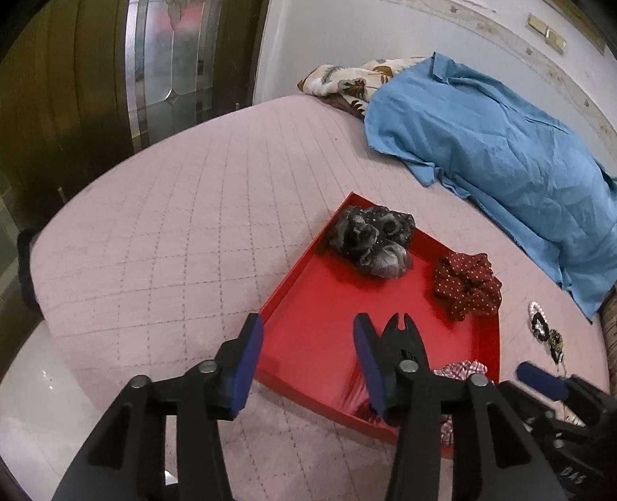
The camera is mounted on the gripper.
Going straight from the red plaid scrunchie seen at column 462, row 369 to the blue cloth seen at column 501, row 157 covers 0.521 m.
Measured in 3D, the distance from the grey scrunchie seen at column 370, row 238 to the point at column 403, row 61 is 0.752 m.
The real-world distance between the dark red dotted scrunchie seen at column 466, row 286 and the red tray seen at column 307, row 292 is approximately 0.176 m.
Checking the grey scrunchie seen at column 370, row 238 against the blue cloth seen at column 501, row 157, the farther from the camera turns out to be the blue cloth.
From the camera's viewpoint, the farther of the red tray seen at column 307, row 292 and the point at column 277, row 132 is the point at column 277, row 132.
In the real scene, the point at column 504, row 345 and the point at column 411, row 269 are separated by 0.188 m, point to point.
